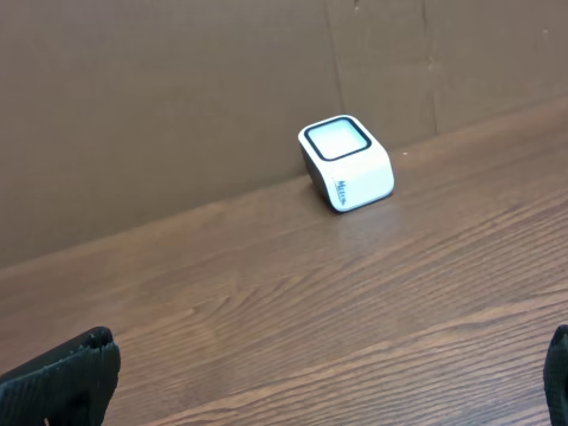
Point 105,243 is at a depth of 24.0 inches.
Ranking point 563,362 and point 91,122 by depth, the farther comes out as point 91,122.
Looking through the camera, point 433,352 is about 11.0 inches away.
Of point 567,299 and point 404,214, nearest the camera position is point 567,299.
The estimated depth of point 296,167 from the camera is 25.2 inches.
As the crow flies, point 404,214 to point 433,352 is 7.9 inches.
